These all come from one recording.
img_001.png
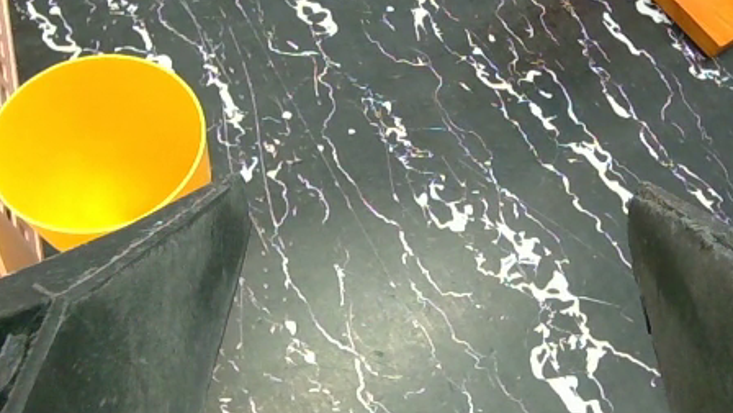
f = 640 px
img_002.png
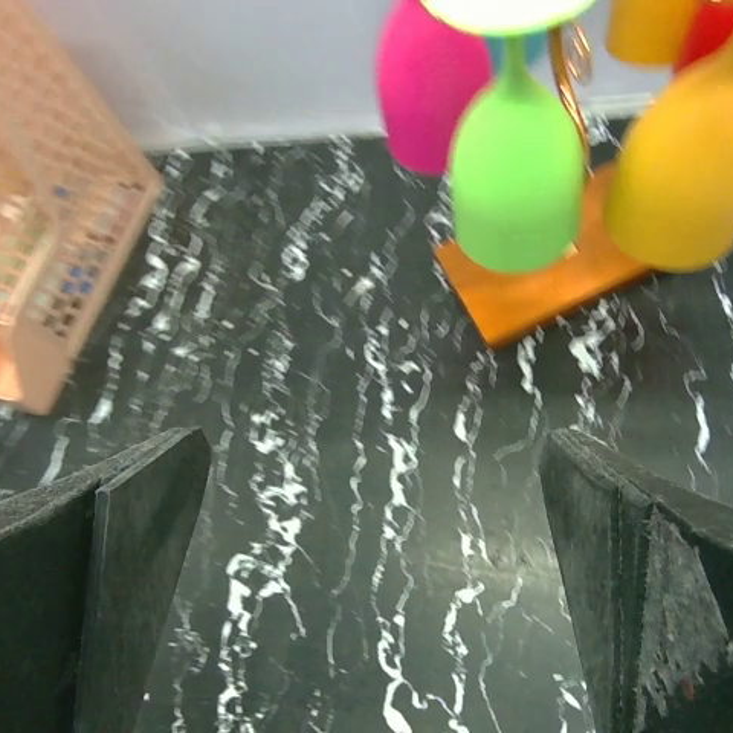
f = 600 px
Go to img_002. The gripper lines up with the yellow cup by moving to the right.
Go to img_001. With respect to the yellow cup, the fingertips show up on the right side of the frame.
